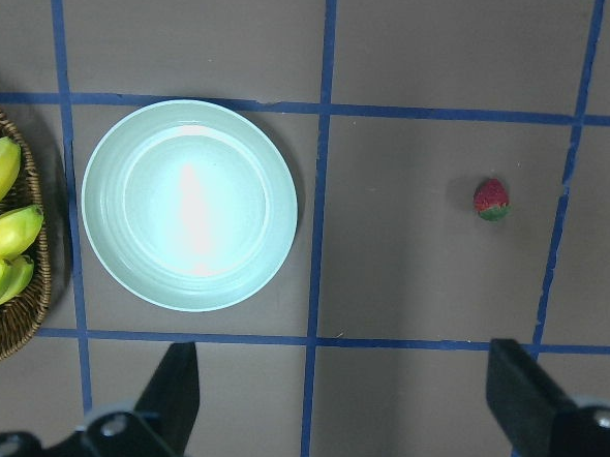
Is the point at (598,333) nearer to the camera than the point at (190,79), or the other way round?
point at (190,79)
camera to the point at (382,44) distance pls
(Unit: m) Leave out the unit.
0.434
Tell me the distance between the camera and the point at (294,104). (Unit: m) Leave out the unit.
0.445
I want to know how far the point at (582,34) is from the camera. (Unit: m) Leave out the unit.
0.434
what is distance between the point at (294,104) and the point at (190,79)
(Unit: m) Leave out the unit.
0.096
